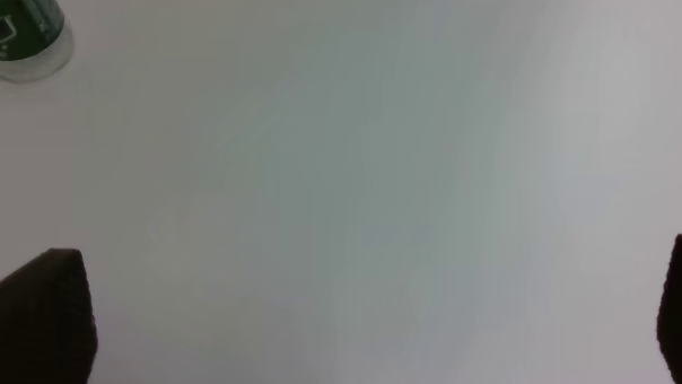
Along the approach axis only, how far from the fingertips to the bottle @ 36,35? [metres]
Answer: around 0.260 m
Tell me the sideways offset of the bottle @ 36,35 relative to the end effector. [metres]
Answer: 0.175 m to the left
